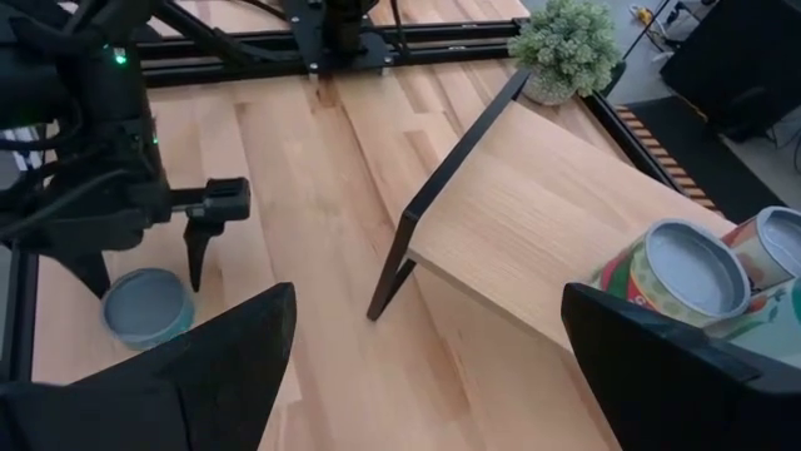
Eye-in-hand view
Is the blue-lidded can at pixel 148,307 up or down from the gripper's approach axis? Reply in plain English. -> In the gripper's frame, pointing straight at the blue-lidded can at pixel 148,307 requires the gripper to move down.
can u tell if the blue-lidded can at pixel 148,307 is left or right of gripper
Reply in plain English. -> To reach the blue-lidded can at pixel 148,307, the hand has to go left.
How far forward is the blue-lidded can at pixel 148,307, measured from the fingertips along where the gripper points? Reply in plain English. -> The fingertips would come level with the blue-lidded can at pixel 148,307 after a forward move of 19.9 cm.
